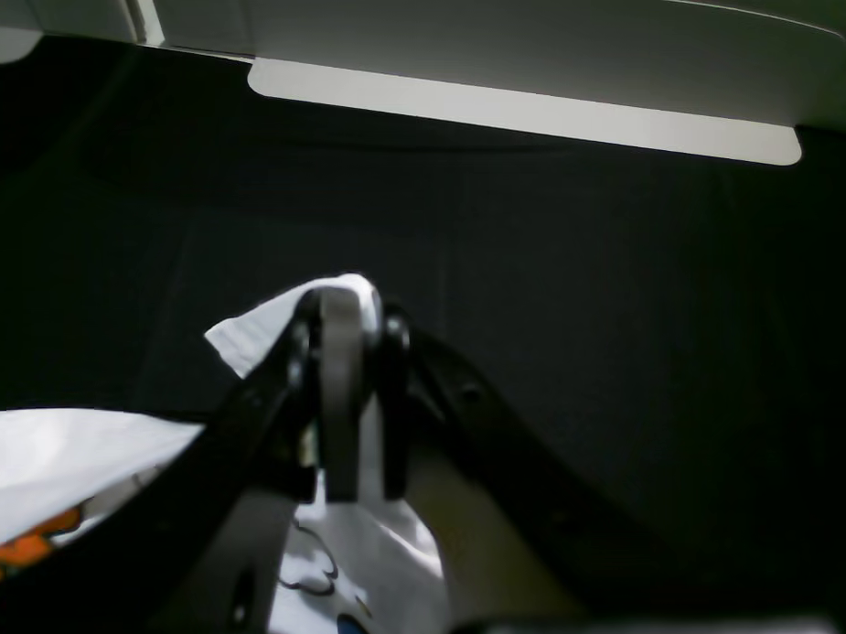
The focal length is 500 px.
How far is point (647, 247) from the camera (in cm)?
42.1
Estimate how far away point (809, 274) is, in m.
0.418
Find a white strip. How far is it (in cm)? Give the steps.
Pixel: (534, 112)
Edge pixels: (249, 76), (800, 148)
Span in pixels = sqrt((800 - 249)^2 + (148 - 76)^2) = 556 px
Actual span: about 54.1 cm
Distance = focal length * actual span / span in pixels = 500 * 54.1 / 556 = 48.7 cm
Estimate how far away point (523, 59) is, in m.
0.470
